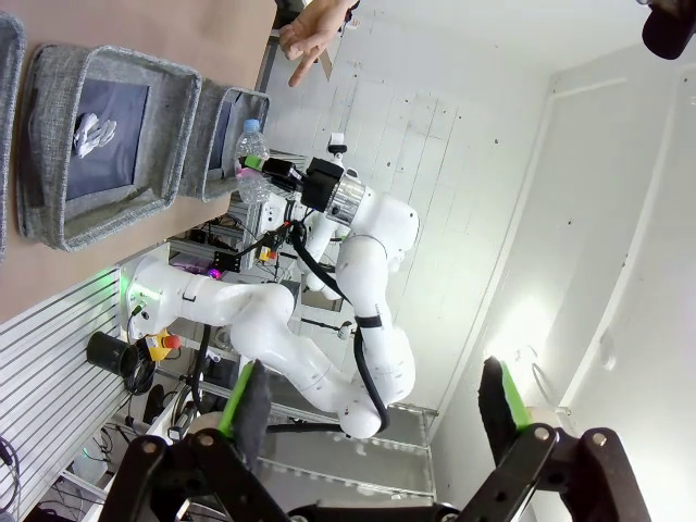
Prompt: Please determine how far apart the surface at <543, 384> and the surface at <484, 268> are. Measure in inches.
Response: 65.2 inches

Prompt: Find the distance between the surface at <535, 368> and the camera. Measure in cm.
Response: 248.4 centimeters

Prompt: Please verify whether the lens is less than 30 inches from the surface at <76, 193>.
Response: Yep

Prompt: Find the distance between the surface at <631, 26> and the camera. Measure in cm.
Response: 181.0 centimeters

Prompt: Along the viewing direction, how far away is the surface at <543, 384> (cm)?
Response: 232.8 centimeters

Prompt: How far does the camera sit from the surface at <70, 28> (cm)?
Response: 30.1 centimeters

